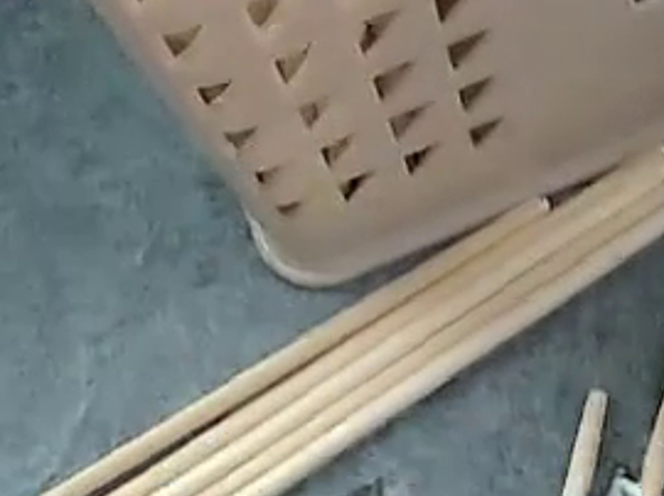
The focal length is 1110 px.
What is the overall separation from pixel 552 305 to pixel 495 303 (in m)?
0.01

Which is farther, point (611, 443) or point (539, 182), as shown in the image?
point (539, 182)

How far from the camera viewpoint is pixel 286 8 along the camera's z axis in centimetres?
19.5

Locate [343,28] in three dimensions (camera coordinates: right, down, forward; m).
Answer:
(0.002, -0.039, 0.203)

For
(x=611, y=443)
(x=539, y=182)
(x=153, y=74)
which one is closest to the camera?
(x=153, y=74)

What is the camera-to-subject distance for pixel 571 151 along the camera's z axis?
26.3cm

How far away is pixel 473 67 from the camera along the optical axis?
225 millimetres

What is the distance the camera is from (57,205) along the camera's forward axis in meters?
0.32

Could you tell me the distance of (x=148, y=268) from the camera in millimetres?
297

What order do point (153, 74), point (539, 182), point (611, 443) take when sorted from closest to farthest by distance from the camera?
point (153, 74)
point (611, 443)
point (539, 182)

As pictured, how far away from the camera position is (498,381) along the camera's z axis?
0.26 metres

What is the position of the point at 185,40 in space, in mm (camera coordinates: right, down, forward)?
(-25, -35, 196)

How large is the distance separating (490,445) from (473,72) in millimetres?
84

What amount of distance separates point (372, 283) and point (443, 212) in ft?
0.08

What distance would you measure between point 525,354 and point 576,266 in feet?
0.08

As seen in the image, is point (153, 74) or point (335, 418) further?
point (335, 418)

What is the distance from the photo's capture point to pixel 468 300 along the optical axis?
26.1cm

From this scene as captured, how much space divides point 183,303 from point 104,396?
31 mm

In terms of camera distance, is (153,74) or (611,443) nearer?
(153,74)

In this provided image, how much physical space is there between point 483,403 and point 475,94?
7.1 cm

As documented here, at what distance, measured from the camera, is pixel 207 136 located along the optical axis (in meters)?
0.22

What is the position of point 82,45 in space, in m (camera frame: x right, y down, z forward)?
(-0.073, -0.059, 0.340)

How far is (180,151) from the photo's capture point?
31.2 centimetres
